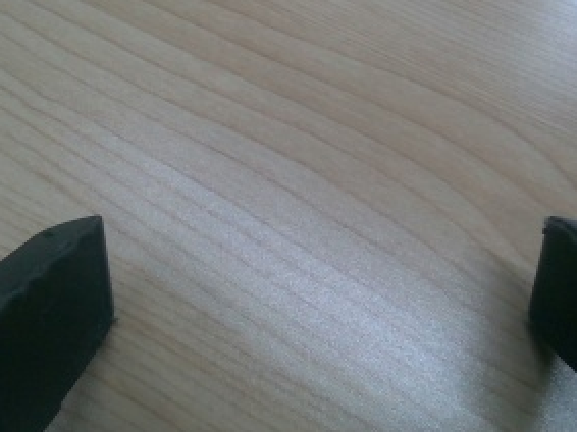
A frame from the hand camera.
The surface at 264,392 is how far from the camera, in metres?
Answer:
0.091 metres
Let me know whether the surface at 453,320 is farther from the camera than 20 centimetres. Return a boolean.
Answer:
false
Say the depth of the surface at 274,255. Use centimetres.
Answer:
10.3 centimetres
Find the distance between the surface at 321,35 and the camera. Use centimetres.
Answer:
13.4 centimetres
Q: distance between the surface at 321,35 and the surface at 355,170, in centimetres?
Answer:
4.8 centimetres
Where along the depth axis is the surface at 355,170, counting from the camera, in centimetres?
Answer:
11.3 centimetres
